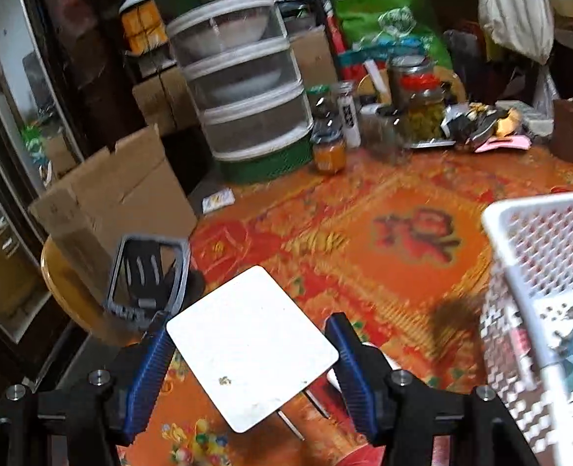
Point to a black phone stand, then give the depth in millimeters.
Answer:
(146, 281), 345 millimeters

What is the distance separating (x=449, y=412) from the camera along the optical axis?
6.2cm

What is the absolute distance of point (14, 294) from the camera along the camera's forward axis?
0.663m

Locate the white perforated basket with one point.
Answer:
(565, 303)

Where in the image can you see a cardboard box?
(112, 204)

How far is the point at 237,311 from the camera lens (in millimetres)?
110

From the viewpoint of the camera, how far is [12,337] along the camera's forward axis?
0.476 metres

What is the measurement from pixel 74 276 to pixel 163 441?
0.384 metres

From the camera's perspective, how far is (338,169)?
22.65 inches

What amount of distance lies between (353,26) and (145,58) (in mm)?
810

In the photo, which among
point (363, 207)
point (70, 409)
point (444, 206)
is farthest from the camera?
point (363, 207)

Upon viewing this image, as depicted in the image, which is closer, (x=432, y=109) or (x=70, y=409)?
(x=70, y=409)

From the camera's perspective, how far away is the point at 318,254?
0.409m

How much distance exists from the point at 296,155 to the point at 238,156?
124 millimetres

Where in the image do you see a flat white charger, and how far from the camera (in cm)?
(252, 347), 10.1 cm

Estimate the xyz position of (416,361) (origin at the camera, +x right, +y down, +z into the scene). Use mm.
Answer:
(126, 118, 250)

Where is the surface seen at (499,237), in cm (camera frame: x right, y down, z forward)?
(14.9, 0.2, 17.3)

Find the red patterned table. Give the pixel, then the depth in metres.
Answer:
(383,249), 0.385 metres

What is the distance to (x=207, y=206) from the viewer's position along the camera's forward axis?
1.996 feet

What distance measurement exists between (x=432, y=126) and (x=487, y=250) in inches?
13.20

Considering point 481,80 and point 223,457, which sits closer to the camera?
point 223,457

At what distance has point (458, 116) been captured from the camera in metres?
0.537
